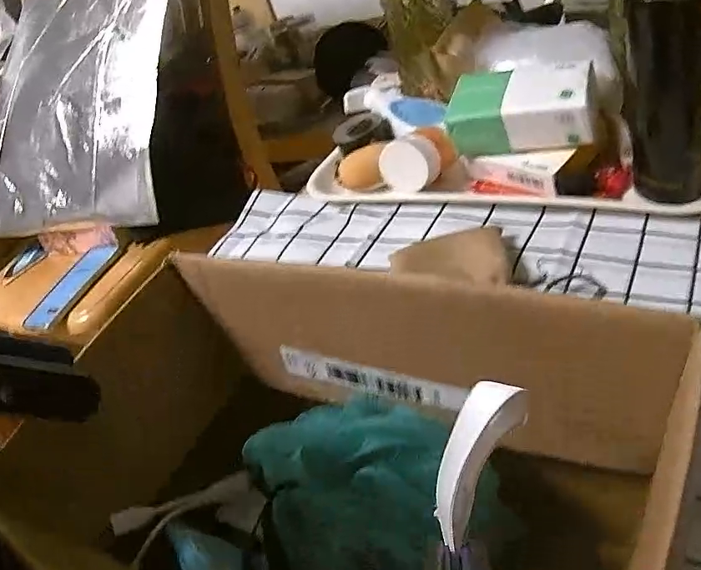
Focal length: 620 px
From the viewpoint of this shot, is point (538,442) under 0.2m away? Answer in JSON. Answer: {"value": false}
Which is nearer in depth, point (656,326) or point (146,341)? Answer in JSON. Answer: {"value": "point (656,326)"}
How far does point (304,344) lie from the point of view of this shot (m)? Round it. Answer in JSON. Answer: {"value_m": 0.30}
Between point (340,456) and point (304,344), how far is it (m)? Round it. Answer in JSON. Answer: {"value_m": 0.07}
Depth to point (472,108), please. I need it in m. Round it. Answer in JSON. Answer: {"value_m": 0.56}
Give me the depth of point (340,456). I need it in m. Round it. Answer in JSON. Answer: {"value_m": 0.25}
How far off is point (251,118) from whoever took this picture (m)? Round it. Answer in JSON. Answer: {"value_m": 0.96}
